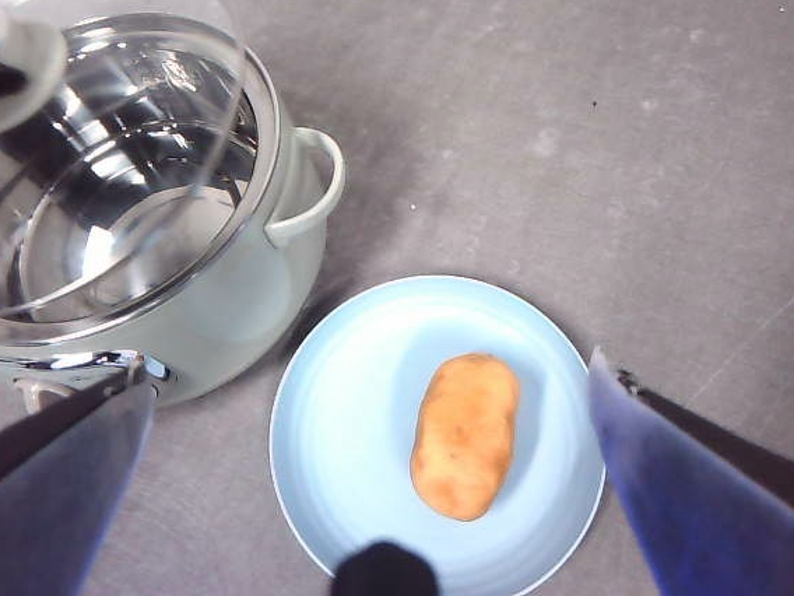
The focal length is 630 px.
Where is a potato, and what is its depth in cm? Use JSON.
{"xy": [462, 459], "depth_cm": 33.7}
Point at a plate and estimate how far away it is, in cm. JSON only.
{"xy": [355, 379], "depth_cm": 41.6}
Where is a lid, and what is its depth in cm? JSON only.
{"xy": [63, 214], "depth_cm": 46.3}
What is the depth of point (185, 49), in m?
0.41
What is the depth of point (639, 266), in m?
0.43
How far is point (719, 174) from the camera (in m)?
0.46
